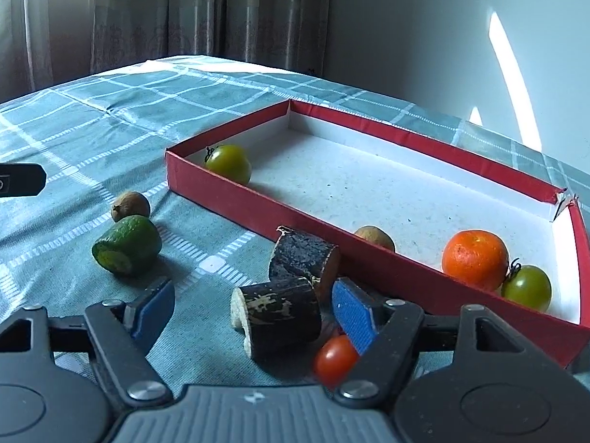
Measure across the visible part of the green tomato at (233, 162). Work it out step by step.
True size ≈ 3.7 cm
Endpoints: (207, 151), (251, 170)
Size in pixels = √((251 - 207)² + (170 - 151)²) = 48 px
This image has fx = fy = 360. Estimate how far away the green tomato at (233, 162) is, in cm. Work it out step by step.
Distance = focal length · true size / size in pixels = 360 · 3.7 / 48 = 27.8 cm
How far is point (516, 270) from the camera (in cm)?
17.1
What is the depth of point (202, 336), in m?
0.17
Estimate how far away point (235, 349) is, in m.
0.17
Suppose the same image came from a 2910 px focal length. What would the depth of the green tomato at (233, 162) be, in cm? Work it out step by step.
Distance = focal length · true size / size in pixels = 2910 · 3.7 / 48 = 224.3 cm
